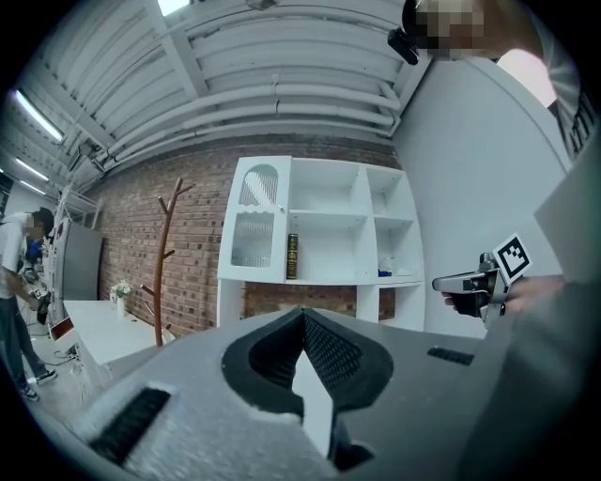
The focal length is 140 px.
Query: Looking at this photo, what's the depth of pixel 371,245? In cm, please. Return JSON.
Result: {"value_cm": 61.5}
Query: If you measured straight from pixel 371,245 to pixel 196,151 with a ruler, what would you get? In cm, please. Return JSON.
Result: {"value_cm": 176.7}
Query: How far away does pixel 390,207 sit from the point where this was shot? In cm, please. Return JSON.
Result: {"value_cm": 86.8}
Query: Depth-wise, pixel 411,287 or pixel 307,191: which comes first? Return JSON.
Result: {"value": "pixel 411,287"}
Query: Need depth of pixel 196,151 from the camera. In cm, please. Return JSON.
Result: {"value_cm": 113.2}
Query: the camera and pixel 377,198 more than 40 cm apart? Return JSON.
Result: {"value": true}
Query: How far is pixel 408,162 from me, looking through this camera? In cm, please. Return JSON.
Result: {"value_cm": 102.2}
Query: If you measured straight from pixel 390,207 to pixel 377,198 with a ruler, what would you get? In cm, please. Return JSON.
Result: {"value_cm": 11.5}
